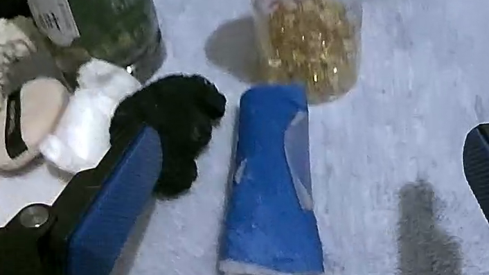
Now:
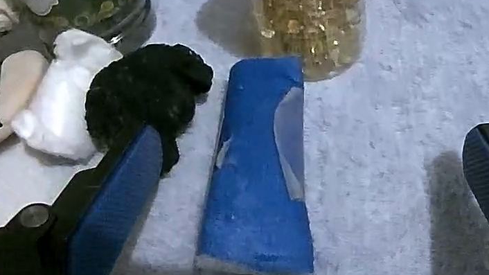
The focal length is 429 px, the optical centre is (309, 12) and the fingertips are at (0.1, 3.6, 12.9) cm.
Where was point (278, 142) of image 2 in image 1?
[289, 160]
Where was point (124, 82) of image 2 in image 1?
[149, 109]
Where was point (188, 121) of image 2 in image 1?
[205, 143]
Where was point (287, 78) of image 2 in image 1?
[293, 103]
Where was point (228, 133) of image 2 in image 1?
[244, 153]
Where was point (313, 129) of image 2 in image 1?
[318, 148]
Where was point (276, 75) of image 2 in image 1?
[283, 100]
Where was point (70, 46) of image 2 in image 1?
[95, 76]
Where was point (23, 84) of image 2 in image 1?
[46, 110]
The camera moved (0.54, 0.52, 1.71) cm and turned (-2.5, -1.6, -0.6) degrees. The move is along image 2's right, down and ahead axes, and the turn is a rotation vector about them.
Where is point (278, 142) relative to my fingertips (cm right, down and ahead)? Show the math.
Same point in image 1: (289, 160)
Lens distortion: small
Without the rotation = (289, 160) rotated by (2.5, 1.6, 0.6) degrees = (300, 139)
Parallax in x = 300 - 278 = 22 px
Pixels from centre = 300 - 309 = -9 px
Depth = (focal length · move right - pixels from centre · move ahead) / parallax = (429 · 0.54 - (-9) · 1.71) / 22 = (231.66 - (-15.39)) / 22 = 247.05 / 22 = 11.2 cm
Right of the camera = (x - centre x) · depth / focal length = (278 - 309) · 11.2 / 429 = -0.8 cm
Down from the camera = (y - centre y) · depth / focal length = (142 - 12) · 11.2 / 429 = 3.4 cm
From the fingertips = (right, down, depth) - fingertips = (-0.8, 3.4, 11.2) - (0.1, 3.6, 12.9) = (-0.9, -0.2, -1.7) cm
Would the fingertips close on that exact spot? yes
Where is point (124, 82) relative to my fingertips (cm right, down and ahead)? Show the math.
Same point in image 1: (149, 109)
Lens distortion: large, but it mostly cancels out here
Without the rotation = (149, 109) rotated by (2.5, 1.6, 0.6) degrees = (163, 87)
Parallax in x = 163 - 124 = 39 px
Pixels from centre = 163 - 309 = -146 px
Depth = (focal length · move right - pixels from centre · move ahead) / parallax = (429 · 0.54 - (-146) · 1.71) / 39 = (231.66 - (-249.66)) / 39 = 481.32 / 39 = 12.3 cm
Right of the camera ≈ -5.8 cm
Down from the camera ≈ 2.2 cm
From the fingertips = (right, down, depth) - fingertips = (-5.8, 2.2, 12.3) - (0.1, 3.6, 12.9) = (-5.9, -1.4, -0.6) cm
Would the fingertips close on that exact spot? no
